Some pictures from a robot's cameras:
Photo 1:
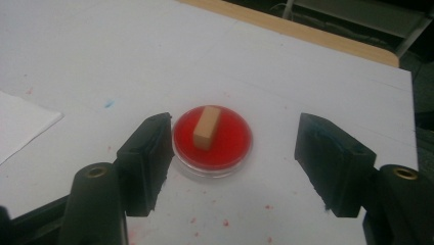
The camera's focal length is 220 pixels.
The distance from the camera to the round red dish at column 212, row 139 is 19.7cm.
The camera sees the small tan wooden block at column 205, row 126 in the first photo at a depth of 19.4cm.
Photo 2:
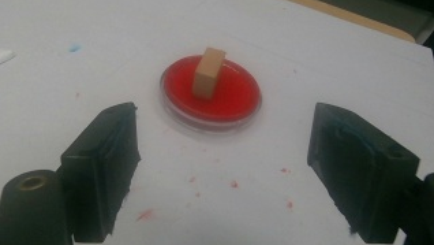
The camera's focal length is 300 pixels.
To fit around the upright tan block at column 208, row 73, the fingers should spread 1.6cm.
